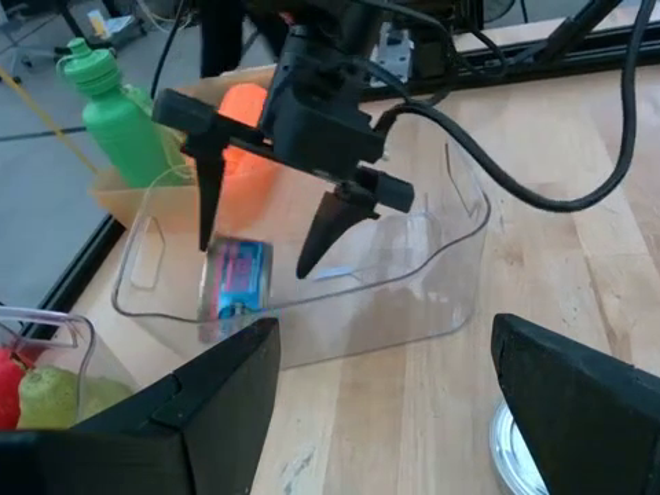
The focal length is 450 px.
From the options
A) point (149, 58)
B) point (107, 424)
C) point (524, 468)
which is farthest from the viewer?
point (149, 58)

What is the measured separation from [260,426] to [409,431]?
0.227 m

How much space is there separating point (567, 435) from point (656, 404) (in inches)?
0.74

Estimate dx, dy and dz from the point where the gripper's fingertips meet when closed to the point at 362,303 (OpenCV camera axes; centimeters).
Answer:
(0.8, 1.7, 18.9)

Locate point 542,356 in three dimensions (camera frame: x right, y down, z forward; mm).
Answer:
(40, 21, 82)

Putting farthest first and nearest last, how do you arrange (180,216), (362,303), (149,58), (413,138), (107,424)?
(149,58) → (413,138) → (180,216) → (362,303) → (107,424)

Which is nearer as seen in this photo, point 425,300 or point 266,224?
point 425,300

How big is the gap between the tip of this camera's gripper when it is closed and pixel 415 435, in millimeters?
210

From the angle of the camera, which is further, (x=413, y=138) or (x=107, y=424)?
(x=413, y=138)

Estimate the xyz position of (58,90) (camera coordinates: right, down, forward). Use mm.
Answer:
(-2178, -1263, 3620)

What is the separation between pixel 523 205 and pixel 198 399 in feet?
1.313

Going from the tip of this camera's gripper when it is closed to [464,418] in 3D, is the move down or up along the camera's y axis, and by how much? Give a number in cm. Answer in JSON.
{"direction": "down", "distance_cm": 9.2}

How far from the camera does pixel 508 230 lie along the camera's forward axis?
390mm

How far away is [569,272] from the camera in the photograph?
34.3 centimetres

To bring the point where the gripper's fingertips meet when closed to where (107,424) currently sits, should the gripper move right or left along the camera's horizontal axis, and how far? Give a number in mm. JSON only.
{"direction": "left", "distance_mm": 43}

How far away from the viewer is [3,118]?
134.81 inches

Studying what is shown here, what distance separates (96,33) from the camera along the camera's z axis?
396.8 centimetres

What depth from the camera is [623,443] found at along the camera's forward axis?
0.203 feet

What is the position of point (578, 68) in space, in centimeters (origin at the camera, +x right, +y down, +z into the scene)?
(30.4, -22.0, 53.3)

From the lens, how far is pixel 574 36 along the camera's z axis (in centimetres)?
51.8

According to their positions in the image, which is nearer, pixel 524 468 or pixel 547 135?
pixel 524 468

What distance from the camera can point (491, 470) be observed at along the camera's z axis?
0.857ft

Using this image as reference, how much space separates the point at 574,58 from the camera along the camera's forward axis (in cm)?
53.6

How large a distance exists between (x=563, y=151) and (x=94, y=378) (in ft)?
1.503

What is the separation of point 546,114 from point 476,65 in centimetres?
14.1

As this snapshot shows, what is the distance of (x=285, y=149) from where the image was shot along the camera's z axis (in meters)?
0.245

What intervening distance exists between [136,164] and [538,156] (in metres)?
0.419
